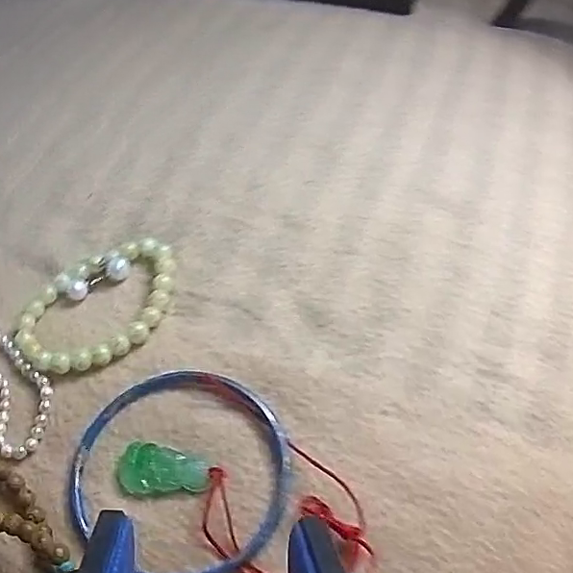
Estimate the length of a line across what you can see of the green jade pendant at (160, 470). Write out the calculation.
True size ≈ 2.9 cm
Edges: (118, 466), (206, 476)
Size in pixels = sqrt((206 - 118)^2 + (476 - 466)^2) = 89 px
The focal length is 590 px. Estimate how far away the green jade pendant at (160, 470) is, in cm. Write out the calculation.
Depth = focal length * true size / size in pixels = 590 * 2.9 / 89 = 19.2 cm
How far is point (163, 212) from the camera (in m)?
0.239
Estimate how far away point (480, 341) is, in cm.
18.8
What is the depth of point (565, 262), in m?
0.197
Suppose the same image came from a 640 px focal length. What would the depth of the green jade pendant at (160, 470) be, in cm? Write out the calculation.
Depth = focal length * true size / size in pixels = 640 * 2.9 / 89 = 20.9 cm
